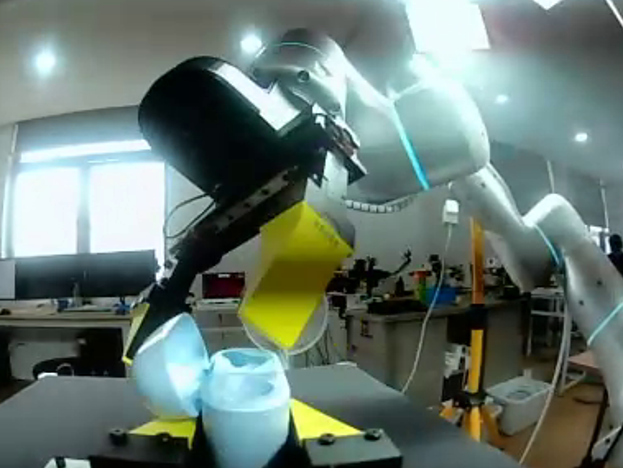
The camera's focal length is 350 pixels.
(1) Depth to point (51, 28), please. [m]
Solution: Roughly 1.499 metres from the viewpoint.
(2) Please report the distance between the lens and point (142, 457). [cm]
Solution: 5.9 centimetres.
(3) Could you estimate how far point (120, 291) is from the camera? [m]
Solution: Its depth is about 2.135 metres.
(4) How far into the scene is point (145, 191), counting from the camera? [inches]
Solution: It's roughly 104.8 inches from the lens.
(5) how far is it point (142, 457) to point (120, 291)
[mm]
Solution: roughly 2468 millimetres
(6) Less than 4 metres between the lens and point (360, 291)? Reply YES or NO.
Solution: YES
